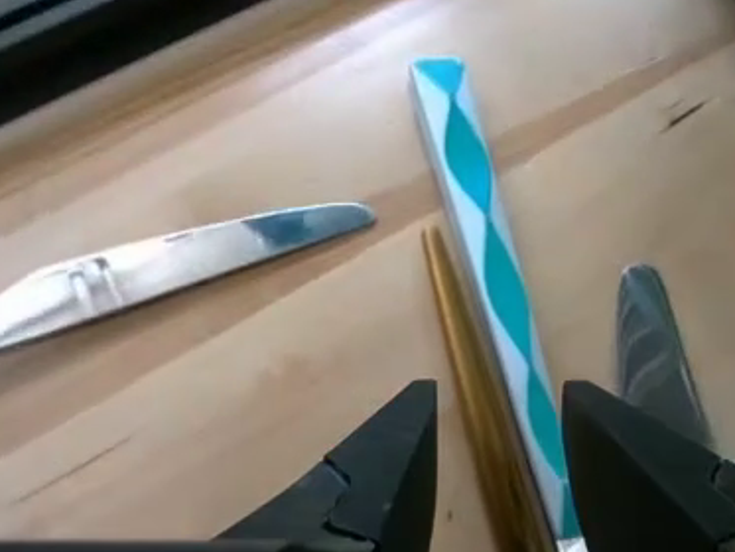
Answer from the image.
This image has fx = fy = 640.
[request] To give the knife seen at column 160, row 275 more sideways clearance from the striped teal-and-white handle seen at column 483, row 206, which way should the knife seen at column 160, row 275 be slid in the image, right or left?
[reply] left
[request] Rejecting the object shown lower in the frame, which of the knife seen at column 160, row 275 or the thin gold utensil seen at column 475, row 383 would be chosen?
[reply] the knife
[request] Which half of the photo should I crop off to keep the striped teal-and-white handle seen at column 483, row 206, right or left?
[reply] left
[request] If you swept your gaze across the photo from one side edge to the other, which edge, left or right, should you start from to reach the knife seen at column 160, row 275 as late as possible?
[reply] right
